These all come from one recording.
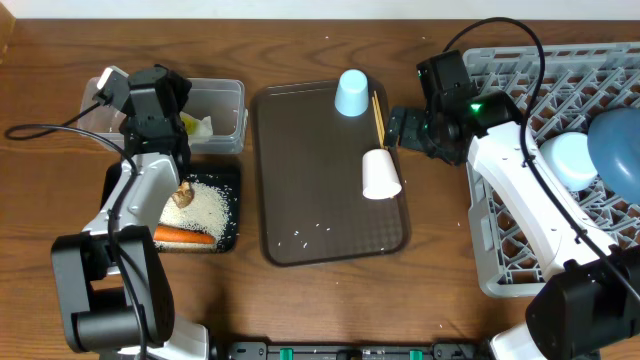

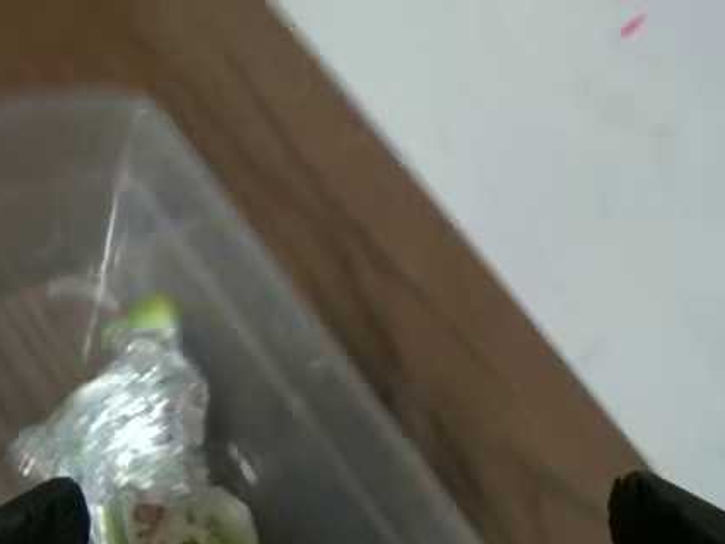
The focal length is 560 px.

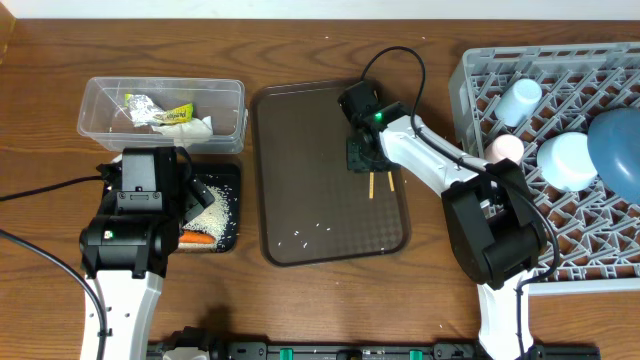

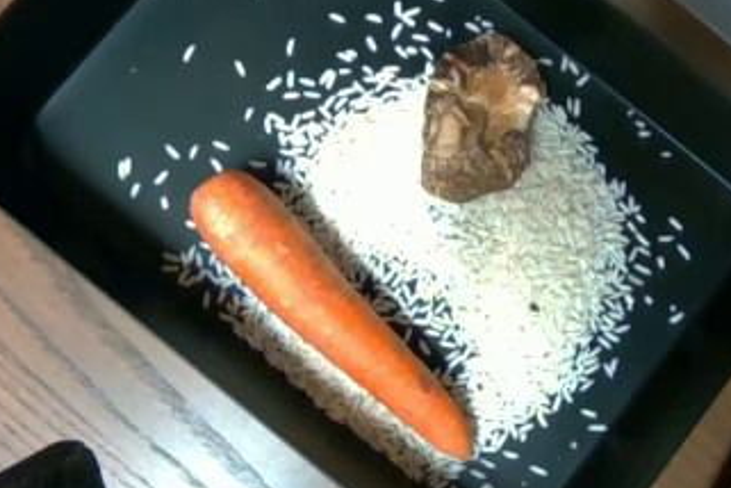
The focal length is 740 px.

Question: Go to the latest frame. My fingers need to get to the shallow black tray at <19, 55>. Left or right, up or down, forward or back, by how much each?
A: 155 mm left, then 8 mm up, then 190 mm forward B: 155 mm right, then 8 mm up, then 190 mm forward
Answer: A: 155 mm left, then 8 mm up, then 190 mm forward

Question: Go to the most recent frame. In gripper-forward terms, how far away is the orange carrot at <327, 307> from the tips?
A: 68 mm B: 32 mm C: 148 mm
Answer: C: 148 mm

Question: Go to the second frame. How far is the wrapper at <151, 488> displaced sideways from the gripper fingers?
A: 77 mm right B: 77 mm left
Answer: B: 77 mm left

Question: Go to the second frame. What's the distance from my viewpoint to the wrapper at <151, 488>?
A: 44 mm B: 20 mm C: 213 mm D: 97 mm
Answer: C: 213 mm

